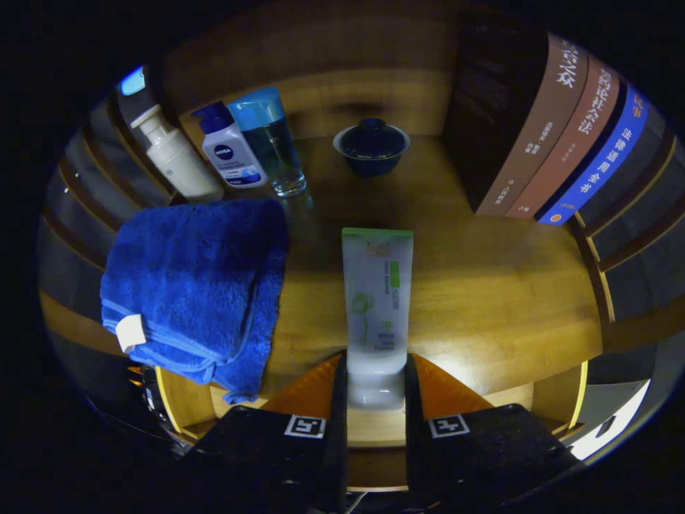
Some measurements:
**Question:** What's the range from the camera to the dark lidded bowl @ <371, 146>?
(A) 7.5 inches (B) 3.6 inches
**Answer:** A

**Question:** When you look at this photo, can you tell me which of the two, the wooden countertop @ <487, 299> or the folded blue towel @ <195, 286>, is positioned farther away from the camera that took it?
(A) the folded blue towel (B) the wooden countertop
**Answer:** B

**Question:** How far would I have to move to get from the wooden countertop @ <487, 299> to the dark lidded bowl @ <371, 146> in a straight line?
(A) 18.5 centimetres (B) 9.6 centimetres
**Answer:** A

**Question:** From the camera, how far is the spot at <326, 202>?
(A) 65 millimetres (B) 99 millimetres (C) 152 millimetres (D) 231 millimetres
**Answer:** D

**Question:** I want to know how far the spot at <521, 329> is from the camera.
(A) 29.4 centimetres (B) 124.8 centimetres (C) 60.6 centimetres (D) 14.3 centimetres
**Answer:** D

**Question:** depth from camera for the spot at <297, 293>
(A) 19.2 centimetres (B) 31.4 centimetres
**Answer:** A

